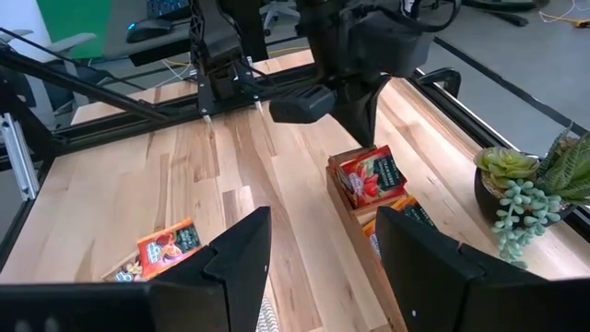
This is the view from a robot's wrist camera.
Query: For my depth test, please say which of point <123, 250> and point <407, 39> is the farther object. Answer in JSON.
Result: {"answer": "point <123, 250>"}
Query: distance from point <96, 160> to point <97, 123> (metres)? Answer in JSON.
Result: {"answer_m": 0.098}
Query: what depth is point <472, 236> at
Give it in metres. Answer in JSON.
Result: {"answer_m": 0.362}
